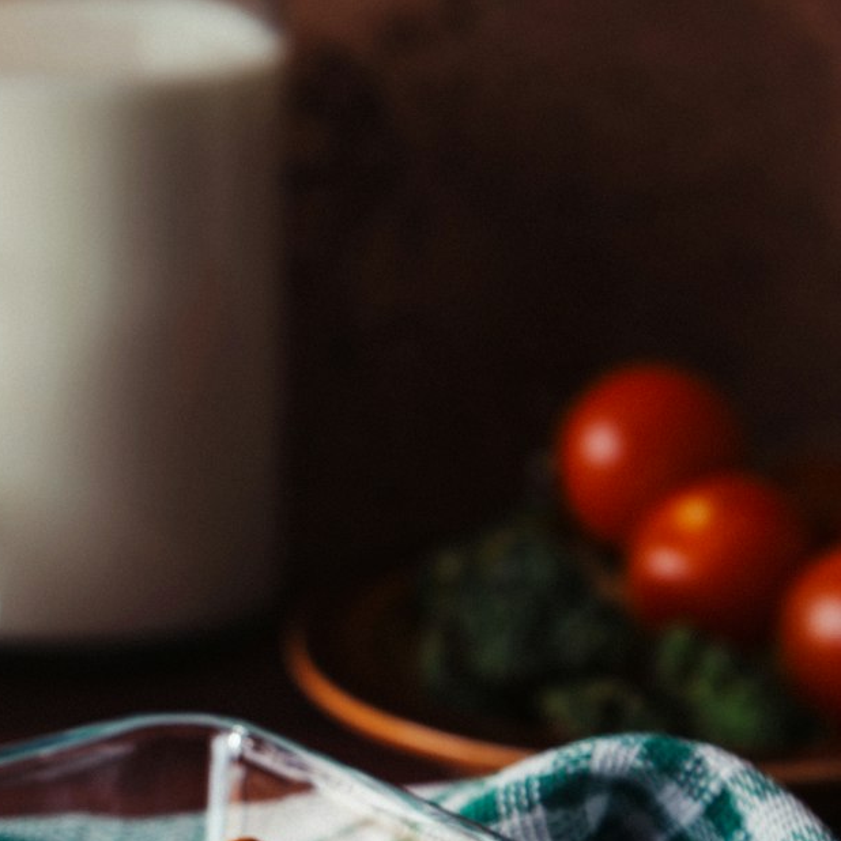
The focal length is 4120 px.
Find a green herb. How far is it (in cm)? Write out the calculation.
Position in the image: (583, 649)
Edge pixels: (419, 588), (815, 735)
Size in the image = sqrt((815 - 419)^2 + (735 - 588)^2) = 422 px
True size ≈ 8.1 cm
Depth = focal length * true size / size in the image = 4120 * 8.1 / 422 = 79.1 cm
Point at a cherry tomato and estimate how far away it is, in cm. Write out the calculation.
Position in the image: (640, 444)
Edge pixels: (564, 501), (715, 388)
Size in the image = sqrt((715 - 564)^2 + (501 - 388)^2) = 189 px
True size ≈ 3.9 cm
Depth = focal length * true size / size in the image = 4120 * 3.9 / 189 = 85.0 cm
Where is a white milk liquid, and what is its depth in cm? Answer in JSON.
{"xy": [68, 313], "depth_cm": 80.4}
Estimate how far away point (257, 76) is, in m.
0.803
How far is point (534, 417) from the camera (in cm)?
92.9
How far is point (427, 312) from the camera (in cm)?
91.4
